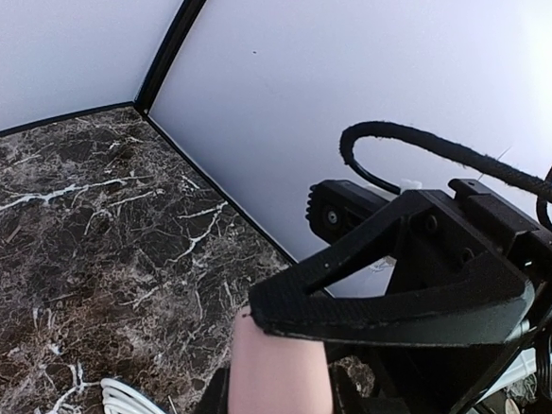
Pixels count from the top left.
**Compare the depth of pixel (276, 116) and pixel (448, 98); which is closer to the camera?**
pixel (448, 98)

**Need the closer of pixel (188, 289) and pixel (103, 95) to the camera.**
pixel (188, 289)

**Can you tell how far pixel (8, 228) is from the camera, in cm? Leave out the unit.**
30.8

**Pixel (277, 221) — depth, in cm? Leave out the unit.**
64.5

